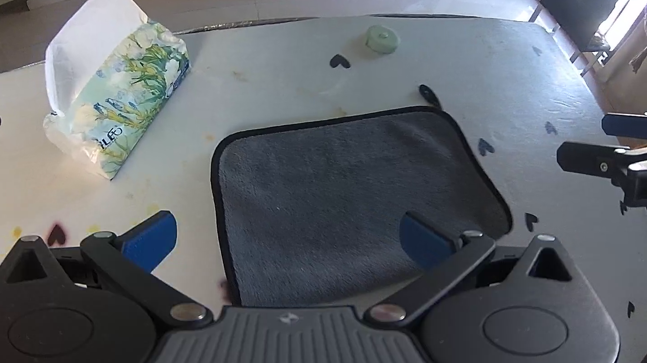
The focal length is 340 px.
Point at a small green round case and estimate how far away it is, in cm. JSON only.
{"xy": [382, 39], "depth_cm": 45.2}
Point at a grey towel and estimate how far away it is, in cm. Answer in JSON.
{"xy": [347, 185], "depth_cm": 33.8}
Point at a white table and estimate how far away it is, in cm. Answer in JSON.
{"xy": [514, 77], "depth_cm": 45.7}
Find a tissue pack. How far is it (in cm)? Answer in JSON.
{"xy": [121, 104], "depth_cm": 30.9}
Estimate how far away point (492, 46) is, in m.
0.493
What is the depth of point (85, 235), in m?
0.296
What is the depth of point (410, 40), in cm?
47.5
